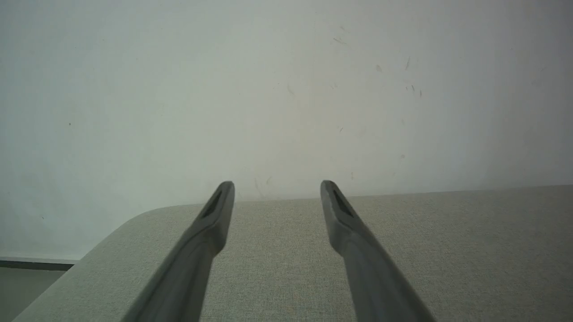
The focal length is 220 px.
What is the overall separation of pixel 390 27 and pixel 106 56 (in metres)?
0.65

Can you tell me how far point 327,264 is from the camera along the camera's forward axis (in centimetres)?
28.0

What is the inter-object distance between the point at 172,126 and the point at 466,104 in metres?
0.71

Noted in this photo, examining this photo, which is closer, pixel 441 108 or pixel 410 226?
pixel 410 226

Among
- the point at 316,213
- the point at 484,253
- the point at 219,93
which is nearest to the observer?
the point at 484,253

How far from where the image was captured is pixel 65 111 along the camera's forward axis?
55.1cm

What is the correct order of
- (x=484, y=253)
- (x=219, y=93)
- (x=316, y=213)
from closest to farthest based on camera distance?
(x=484, y=253), (x=316, y=213), (x=219, y=93)

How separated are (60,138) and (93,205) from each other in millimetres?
218

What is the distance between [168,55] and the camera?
1.621ft

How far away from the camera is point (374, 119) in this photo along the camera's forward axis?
0.53 m

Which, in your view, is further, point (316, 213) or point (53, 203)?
point (53, 203)

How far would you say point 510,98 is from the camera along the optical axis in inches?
18.97

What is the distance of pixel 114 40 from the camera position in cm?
48.6

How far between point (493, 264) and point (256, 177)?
1.588ft

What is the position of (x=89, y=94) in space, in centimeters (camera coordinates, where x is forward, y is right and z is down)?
(53.3, -49.4, -15.3)

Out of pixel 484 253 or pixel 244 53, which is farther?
pixel 244 53

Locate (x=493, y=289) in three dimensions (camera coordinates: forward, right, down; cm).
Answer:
(20.9, 21.2, 13.7)

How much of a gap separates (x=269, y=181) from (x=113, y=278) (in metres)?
0.37

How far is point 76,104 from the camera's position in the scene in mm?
544

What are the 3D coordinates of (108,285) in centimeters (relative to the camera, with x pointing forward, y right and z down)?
(30.3, -25.6, 18.9)

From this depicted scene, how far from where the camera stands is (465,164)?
0.55m

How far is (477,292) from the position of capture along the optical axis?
0.685 ft

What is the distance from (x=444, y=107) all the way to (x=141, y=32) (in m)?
0.72
